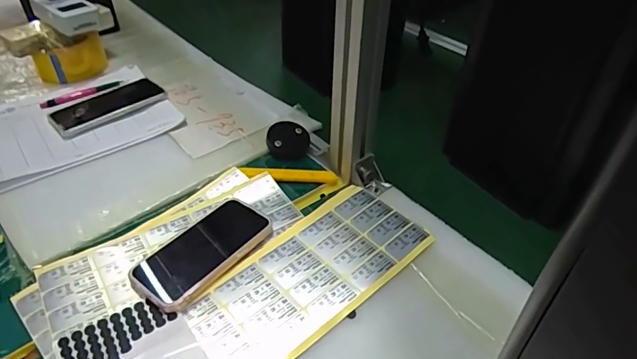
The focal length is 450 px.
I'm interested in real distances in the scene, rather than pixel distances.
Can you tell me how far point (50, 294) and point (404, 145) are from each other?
0.497 m

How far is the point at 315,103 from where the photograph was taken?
920 millimetres

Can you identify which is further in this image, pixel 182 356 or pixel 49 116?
pixel 49 116

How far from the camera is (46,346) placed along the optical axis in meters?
0.418

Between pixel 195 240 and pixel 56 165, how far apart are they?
24.2 centimetres

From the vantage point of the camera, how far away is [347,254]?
48.8 centimetres

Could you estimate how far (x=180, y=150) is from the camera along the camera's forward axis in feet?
2.070

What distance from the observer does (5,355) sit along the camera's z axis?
41.2cm

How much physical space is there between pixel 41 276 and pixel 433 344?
39.9 cm

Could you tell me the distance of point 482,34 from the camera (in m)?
0.528

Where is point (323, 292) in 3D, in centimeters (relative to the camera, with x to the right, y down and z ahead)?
(0.5, 11.3, 45.5)

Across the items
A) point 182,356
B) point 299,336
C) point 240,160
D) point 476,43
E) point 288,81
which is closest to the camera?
point 182,356

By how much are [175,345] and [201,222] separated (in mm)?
157

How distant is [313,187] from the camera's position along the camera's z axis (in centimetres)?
58.2

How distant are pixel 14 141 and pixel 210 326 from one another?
1.469ft

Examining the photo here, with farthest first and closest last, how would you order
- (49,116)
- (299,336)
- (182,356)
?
1. (49,116)
2. (299,336)
3. (182,356)

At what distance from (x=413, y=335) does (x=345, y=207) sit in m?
0.172

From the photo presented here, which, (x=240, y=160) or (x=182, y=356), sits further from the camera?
(x=240, y=160)

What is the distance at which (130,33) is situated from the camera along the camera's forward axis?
36.39 inches

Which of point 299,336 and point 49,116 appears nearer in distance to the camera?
point 299,336

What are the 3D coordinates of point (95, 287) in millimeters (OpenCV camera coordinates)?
(-225, 109, 460)

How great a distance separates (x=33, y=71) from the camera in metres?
0.806

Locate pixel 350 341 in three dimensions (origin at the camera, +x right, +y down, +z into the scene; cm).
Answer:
(3.0, 14.8, 41.6)
